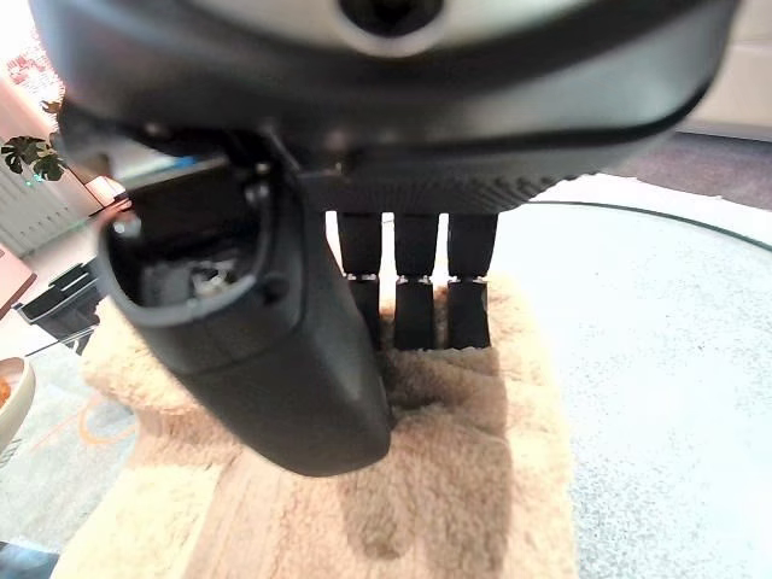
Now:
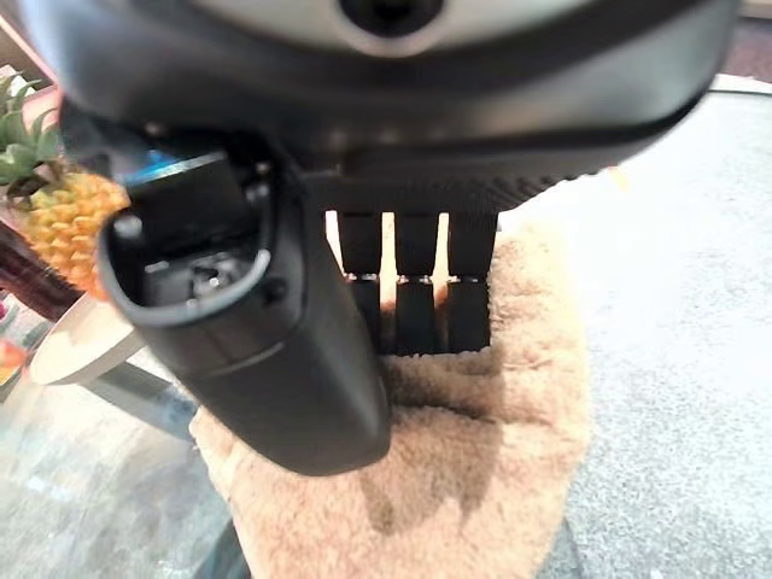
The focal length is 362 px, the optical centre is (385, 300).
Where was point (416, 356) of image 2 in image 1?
moved
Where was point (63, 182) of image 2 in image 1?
out of view
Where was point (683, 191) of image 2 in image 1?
[556, 265]
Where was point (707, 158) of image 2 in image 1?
[570, 236]
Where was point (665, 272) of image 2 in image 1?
[555, 341]
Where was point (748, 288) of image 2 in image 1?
[627, 352]
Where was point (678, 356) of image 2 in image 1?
[582, 427]
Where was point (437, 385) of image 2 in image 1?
moved
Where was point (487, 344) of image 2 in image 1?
moved
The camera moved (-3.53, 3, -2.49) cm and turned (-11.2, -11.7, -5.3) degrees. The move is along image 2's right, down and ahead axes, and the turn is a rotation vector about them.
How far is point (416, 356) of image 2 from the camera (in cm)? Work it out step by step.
Same point in image 1: it moved, so can't triangulate
Estimated depth ≈ 11.3 cm
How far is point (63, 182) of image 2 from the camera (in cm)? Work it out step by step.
Same point in image 1: out of view, so can't triangulate
Estimated depth ≈ 27.7 cm
